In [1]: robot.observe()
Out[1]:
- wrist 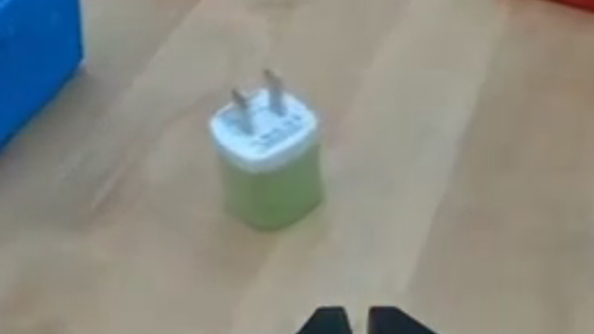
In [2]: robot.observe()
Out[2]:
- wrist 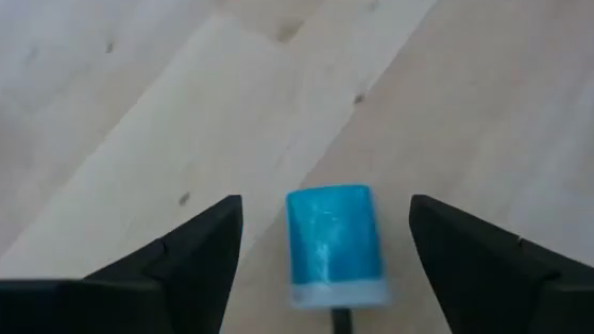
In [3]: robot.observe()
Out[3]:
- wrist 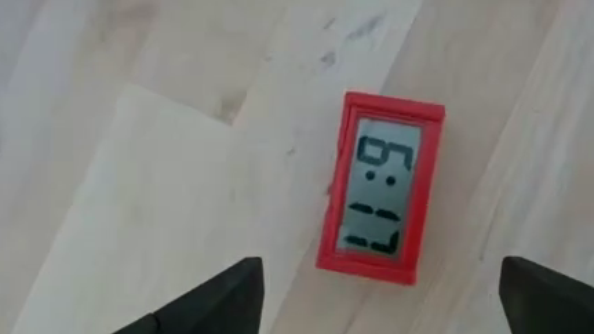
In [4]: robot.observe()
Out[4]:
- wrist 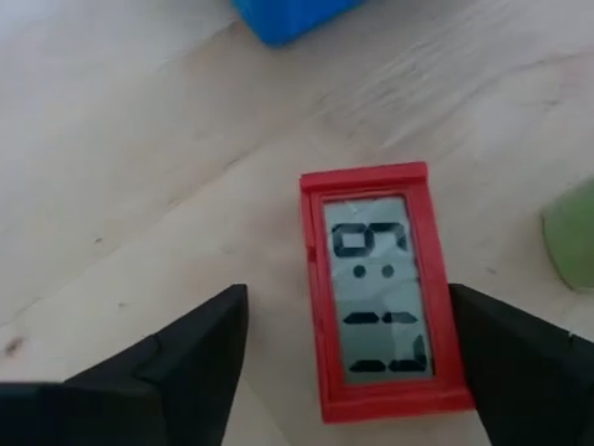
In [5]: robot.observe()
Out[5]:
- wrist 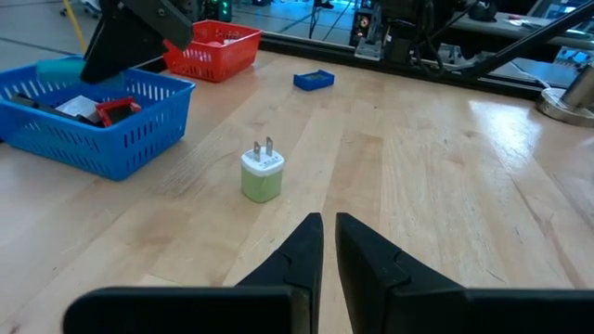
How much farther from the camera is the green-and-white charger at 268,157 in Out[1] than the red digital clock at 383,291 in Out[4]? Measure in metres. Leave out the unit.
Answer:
0.137
